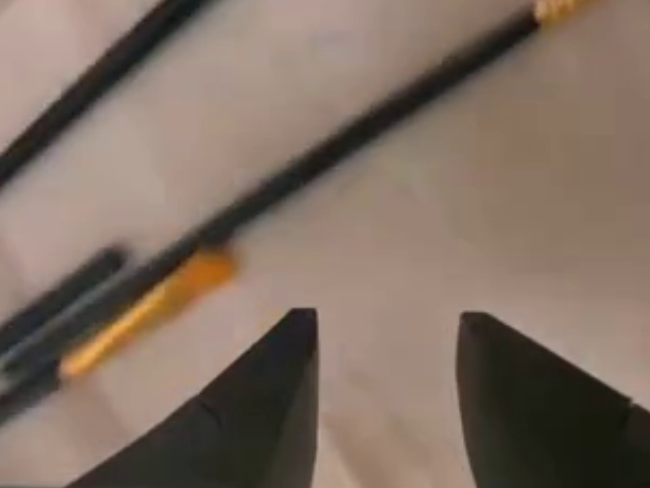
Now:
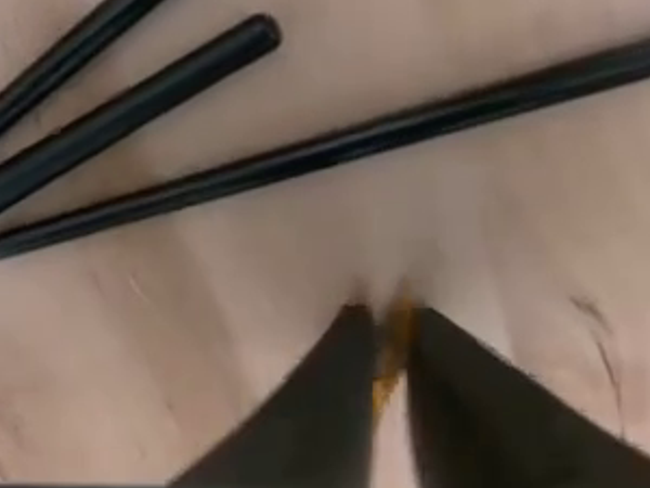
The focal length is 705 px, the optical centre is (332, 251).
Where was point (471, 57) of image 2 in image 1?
[207, 199]
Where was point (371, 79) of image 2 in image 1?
[153, 223]
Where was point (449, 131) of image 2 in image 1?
[207, 249]
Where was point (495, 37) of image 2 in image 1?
[217, 184]
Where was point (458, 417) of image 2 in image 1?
on the gripper
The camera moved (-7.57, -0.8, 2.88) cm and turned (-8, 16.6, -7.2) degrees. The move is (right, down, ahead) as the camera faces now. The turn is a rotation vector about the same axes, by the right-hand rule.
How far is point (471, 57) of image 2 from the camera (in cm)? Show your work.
Match in image 1: (207, 199)
Lens distortion: small
With the camera's turn undone = (207, 199) rotated by (8, -16.6, 7.2) degrees = (-12, 56)
Shift in x = -12 - 471 = -483 px
Pixels from centre = -12 - 332 = -344 px
Depth = (focal length * move right - pixels from centre * move ahead) / shift = (705 * (-7.57) - (-344) * 2.88) / (-483) = (-5336.85 - (-990.72)) / (-483) = -4346.13 / (-483) = 9.0 cm
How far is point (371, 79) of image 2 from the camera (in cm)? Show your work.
Match in image 1: (153, 223)
Lens distortion: small
With the camera's turn undone = (153, 223) rotated by (8, -16.6, 7.2) degrees = (-82, 73)
Shift in x = -82 - 371 = -453 px
Pixels from centre = -82 - 332 = -414 px
Depth = (focal length * move right - pixels from centre * move ahead) / shift = (705 * (-7.57) - (-414) * 2.88) / (-453) = (-5336.85 - (-1192.32)) / (-453) = -4144.53 / (-453) = 9.1 cm
